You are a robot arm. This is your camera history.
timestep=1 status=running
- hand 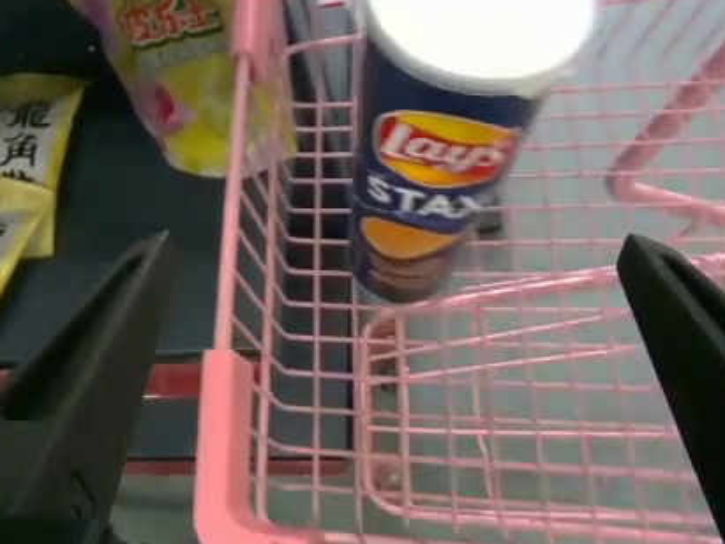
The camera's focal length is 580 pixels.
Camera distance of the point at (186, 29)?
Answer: 0.408 m
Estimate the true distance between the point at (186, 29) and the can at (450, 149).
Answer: 0.294 m
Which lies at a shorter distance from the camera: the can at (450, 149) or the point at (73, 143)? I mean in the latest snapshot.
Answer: The can at (450, 149)
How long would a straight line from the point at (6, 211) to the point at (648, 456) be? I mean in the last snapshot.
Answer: 0.847 m
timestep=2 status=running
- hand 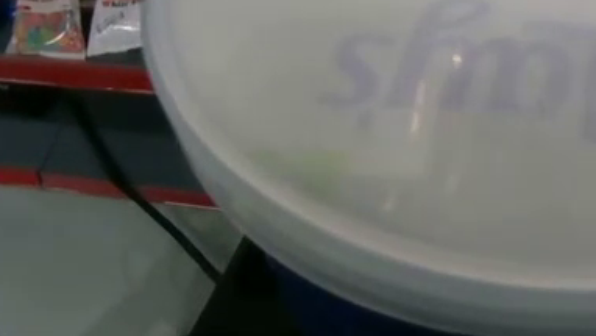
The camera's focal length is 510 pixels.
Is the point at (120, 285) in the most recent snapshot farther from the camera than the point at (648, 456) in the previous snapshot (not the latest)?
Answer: Yes
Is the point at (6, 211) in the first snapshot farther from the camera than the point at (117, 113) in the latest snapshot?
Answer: No
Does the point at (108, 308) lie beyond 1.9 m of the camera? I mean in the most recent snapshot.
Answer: No
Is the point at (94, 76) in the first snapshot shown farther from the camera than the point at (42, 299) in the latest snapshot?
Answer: No
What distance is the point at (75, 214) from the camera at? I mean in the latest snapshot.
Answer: 1.282 m
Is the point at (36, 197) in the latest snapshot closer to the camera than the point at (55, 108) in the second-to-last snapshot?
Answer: No
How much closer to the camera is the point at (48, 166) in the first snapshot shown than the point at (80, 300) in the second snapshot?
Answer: 0.688 m
